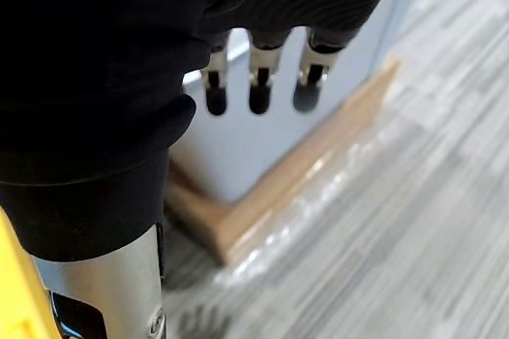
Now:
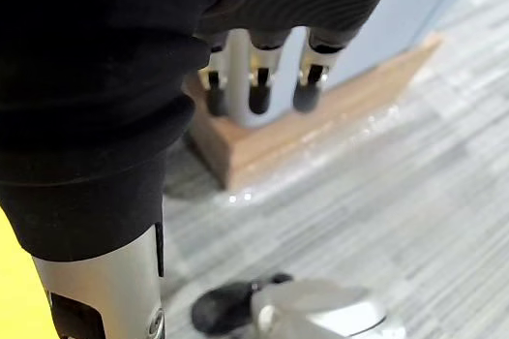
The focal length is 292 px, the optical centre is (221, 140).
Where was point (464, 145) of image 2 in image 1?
[458, 151]
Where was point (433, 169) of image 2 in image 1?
[434, 185]
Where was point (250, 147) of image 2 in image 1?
[237, 220]
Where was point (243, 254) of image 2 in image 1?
[261, 337]
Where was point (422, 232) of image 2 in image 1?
[445, 259]
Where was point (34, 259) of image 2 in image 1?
on the gripper
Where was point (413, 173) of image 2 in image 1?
[416, 195]
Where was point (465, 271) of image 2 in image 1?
[503, 291]
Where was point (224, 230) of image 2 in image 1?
[235, 313]
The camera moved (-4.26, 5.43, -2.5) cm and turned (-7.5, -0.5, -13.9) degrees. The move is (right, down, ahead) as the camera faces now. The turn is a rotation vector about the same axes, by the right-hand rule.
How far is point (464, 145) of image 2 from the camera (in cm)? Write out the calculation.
Same point in image 1: (458, 151)
Lens distortion: small
With the camera's turn undone = (458, 151) rotated by (7.5, 0.5, 13.9) degrees = (455, 170)
Shift in y = 170 - 145 = 25 px
Pixels from centre = 170 - 140 = 30 px
Depth = (focal length * move down - pixels from centre * move ahead) / shift = (292 * 5.43 - 30 * (-2.5)) / 25 = (1585.56 - (-75)) / 25 = 1660.56 / 25 = 66.4 cm
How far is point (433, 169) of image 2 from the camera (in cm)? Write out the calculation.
Same point in image 1: (434, 185)
Lens distortion: small
With the camera's turn undone = (434, 185) rotated by (7.5, 0.5, 13.9) degrees = (421, 196)
Shift in y = 196 - 169 = 27 px
Pixels from centre = 196 - 140 = 56 px
Depth = (focal length * move down - pixels from centre * move ahead) / shift = (292 * 5.43 - 56 * (-2.5)) / 27 = (1585.56 - (-140)) / 27 = 1725.56 / 27 = 63.9 cm
